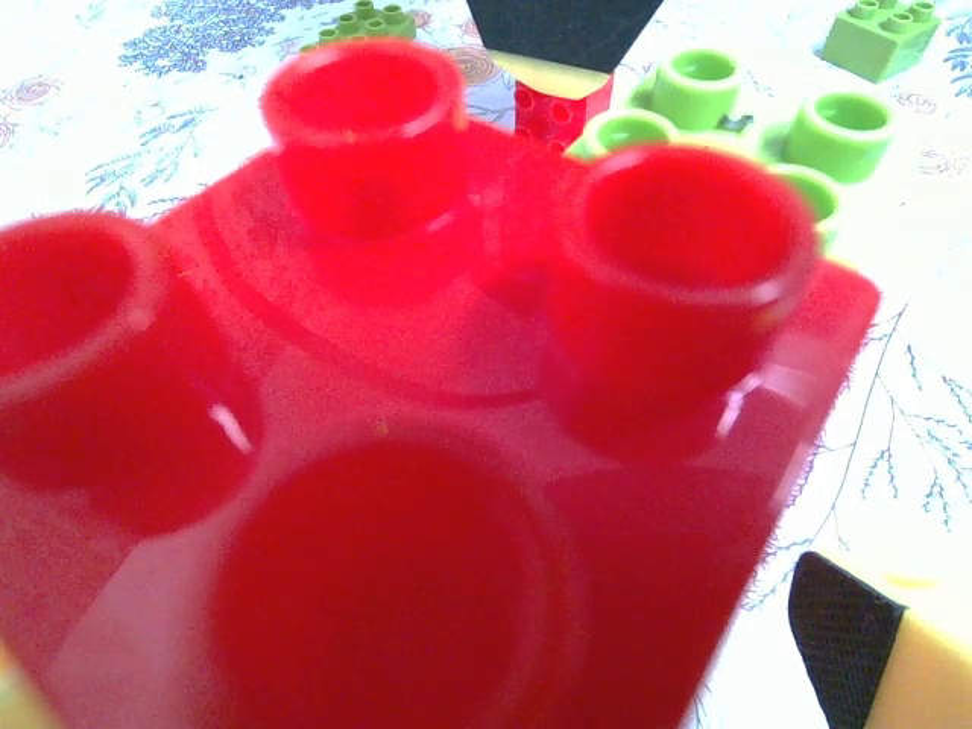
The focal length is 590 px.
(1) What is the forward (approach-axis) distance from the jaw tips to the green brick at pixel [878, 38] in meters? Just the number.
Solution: 0.222
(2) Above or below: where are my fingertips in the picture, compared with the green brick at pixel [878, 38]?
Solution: below
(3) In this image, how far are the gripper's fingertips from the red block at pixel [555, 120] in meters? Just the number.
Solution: 0.170
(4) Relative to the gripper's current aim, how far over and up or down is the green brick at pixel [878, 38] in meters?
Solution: right by 0.165 / up by 0.088
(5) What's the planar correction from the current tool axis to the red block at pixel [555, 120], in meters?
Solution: right by 0.020 / up by 0.059
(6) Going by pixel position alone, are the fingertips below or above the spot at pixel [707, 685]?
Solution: above
